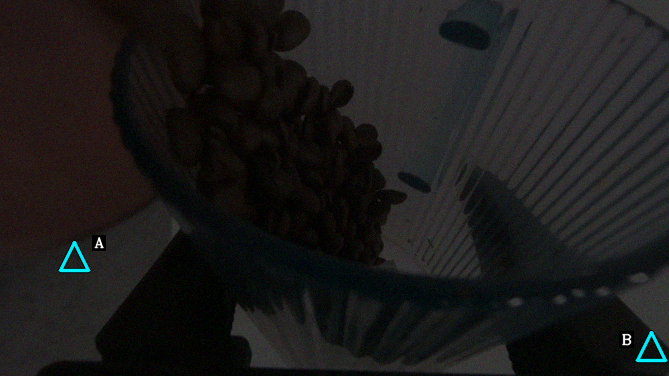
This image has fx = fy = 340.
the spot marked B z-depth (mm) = 65
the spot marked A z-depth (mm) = 168
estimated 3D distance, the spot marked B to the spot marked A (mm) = 217
